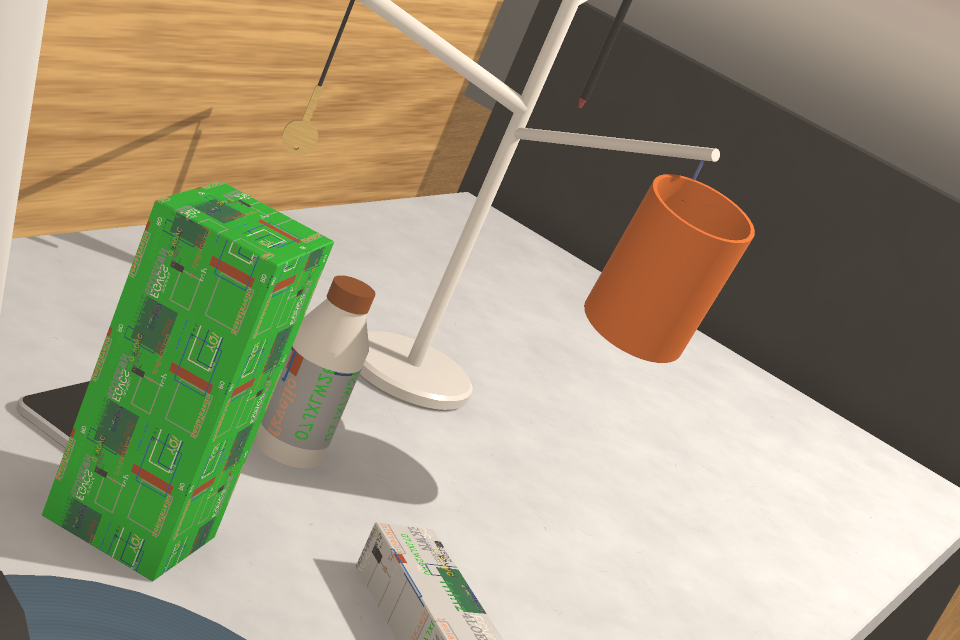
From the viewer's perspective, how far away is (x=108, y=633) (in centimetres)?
86.6

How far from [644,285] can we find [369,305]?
183 millimetres

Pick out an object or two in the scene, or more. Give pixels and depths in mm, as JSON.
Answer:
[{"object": "box", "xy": [185, 375], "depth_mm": 907}, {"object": "mug", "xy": [668, 268], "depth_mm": 1092}]

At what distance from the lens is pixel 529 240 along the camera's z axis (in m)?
1.816

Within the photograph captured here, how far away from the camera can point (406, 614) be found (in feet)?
3.233

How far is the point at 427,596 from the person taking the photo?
98.0 centimetres

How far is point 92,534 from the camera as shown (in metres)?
0.950

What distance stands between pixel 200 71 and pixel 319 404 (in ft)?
1.551

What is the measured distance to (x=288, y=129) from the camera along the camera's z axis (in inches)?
49.26

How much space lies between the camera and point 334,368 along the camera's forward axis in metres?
1.108

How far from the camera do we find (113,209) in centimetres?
147.6

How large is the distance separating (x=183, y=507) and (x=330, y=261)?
0.608 metres

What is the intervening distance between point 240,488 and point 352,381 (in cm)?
10.6

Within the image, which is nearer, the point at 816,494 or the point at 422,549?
the point at 422,549

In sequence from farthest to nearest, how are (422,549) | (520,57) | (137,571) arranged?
(520,57)
(422,549)
(137,571)

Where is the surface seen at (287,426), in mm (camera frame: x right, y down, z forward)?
(-129, 72, 1123)

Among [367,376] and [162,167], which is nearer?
[367,376]

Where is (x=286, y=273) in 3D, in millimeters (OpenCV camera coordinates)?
(-103, -25, 894)
